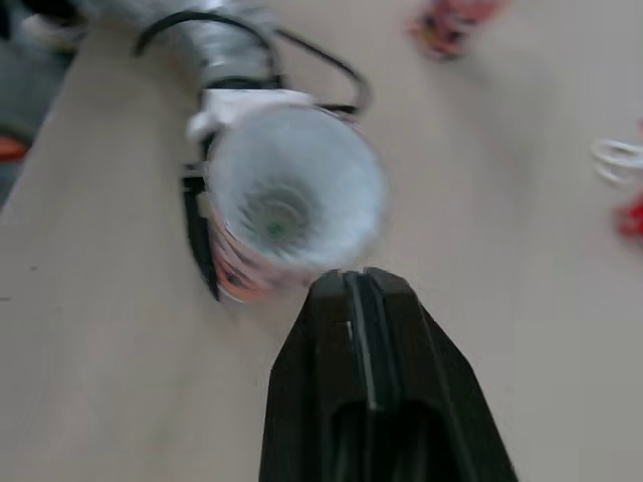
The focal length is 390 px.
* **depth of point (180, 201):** 279 millimetres
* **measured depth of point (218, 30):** 252 millimetres
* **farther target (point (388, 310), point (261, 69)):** point (261, 69)
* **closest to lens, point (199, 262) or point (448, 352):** point (448, 352)
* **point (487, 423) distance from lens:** 61 millimetres
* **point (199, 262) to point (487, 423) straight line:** 221 millimetres
